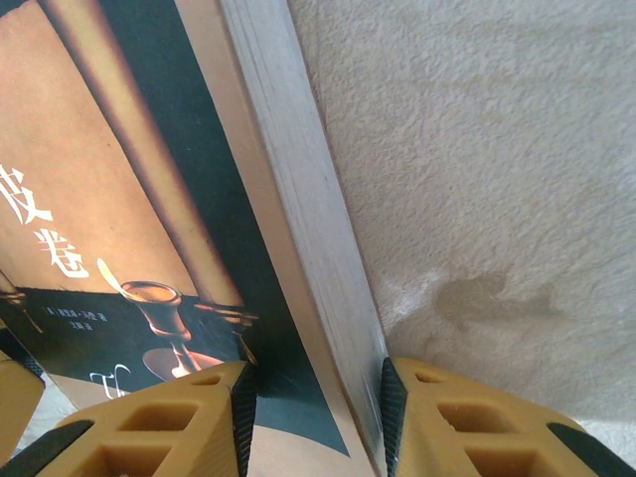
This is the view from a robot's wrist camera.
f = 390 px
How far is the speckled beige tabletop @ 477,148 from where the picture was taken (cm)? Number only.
6.0
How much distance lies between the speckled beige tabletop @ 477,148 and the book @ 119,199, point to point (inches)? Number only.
2.6
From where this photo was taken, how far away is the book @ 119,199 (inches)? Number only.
3.0
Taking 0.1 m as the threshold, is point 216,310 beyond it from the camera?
No
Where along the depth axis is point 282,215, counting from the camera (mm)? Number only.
61
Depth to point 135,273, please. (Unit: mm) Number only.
88
